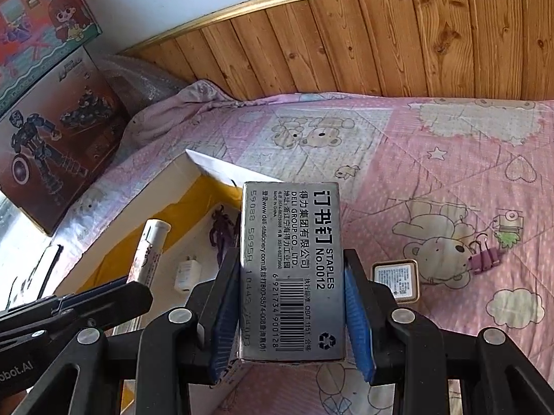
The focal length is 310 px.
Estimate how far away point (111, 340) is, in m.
0.067
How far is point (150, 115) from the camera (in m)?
0.743
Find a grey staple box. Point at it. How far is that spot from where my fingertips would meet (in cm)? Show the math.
Where the fingertips would meet: at (293, 262), depth ≈ 12.9 cm
Grey staple box: at (292, 275), depth ≈ 10.6 cm
Forward = object depth − fingertip depth = 10.6 − 12.9 = -2.3 cm
Right of the fingertips ≈ -0.1 cm
Down from the fingertips ≈ -0.2 cm
Total distance = √(forward² + right² + down²) = √((-2.3)² + (-0.1)² + (-0.2)²) = 2.3 cm
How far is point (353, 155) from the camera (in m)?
0.477
